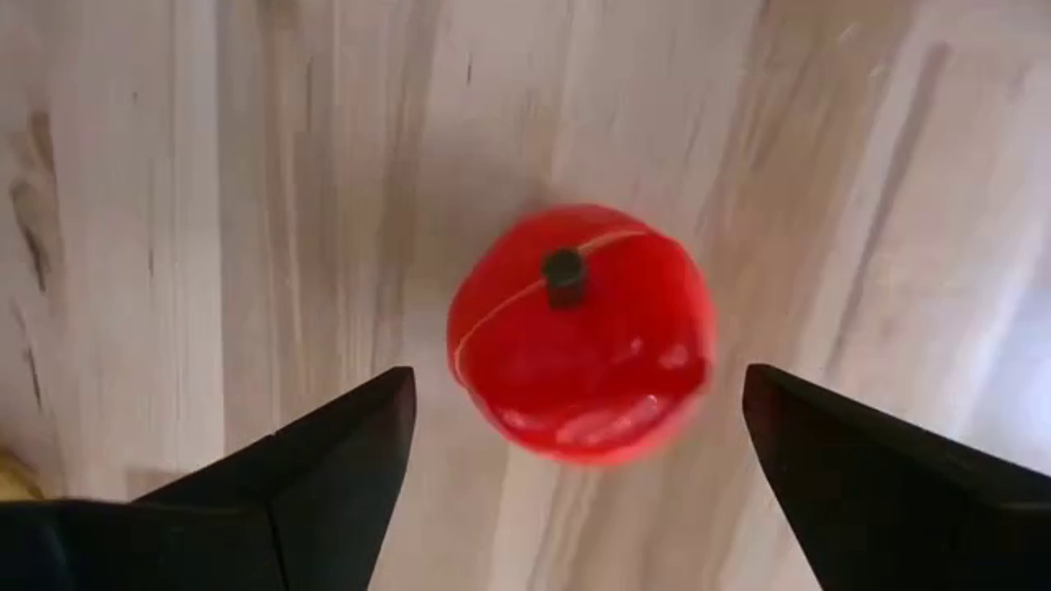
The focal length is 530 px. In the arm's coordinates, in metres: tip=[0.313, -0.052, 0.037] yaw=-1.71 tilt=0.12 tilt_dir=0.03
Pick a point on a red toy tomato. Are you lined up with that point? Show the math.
Red toy tomato: at (578, 334)
Spot straight below the gripper: (586, 388)
Offset right in the picture ≈ -0.002 m
Offset up in the picture ≈ 0.014 m
Picture right, in the arm's axes = (cos(yaw), sin(yaw)) = (cos(-1.71), sin(-1.71)) = (-0.139, -0.990)
Picture up, in the arm's axes = (-sin(yaw), cos(yaw)) = (0.990, -0.139)
Move = offset right · picture right + offset up · picture up = -0.002 · (-0.139, -0.990) + 0.014 · (0.990, -0.139) = (0.014, 0.000) m
New position = tip + move = (0.313, -0.052) + (0.014, 0.000) = (0.327, -0.052) m
Length of the move = √(0.014² + 0.000²) = 0.014 m
Lined up (within 0.02 m)? 0.014 < 0.02, so yes
